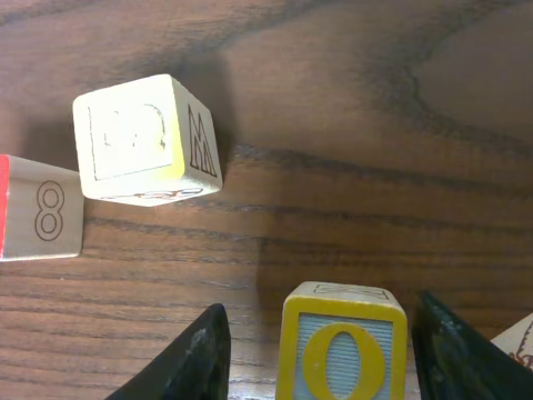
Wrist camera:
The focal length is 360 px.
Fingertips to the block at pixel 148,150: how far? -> 64 mm
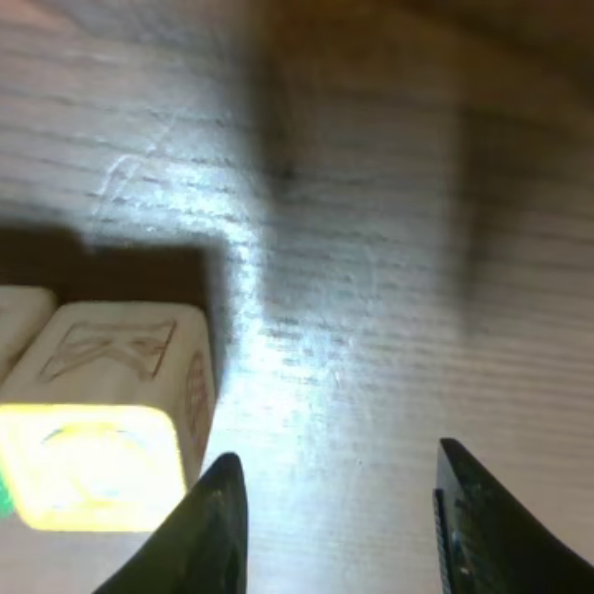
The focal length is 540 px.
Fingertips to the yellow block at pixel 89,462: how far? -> 40 mm
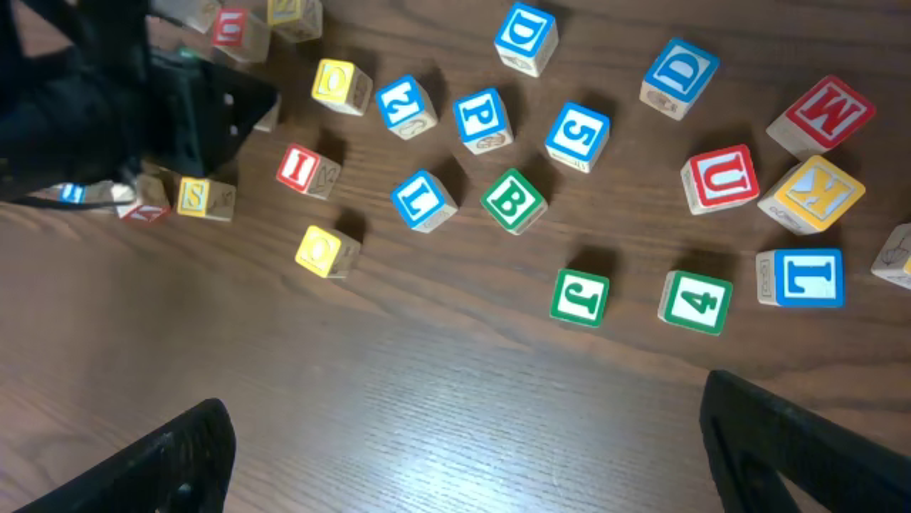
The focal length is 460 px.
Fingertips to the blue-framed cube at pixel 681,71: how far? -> 257 mm
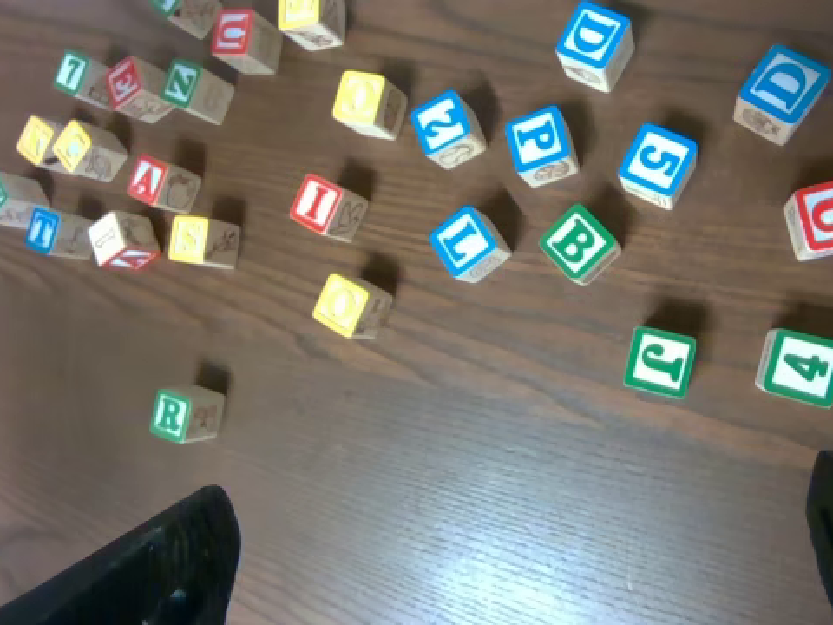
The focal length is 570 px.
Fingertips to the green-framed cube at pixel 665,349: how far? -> 197 mm
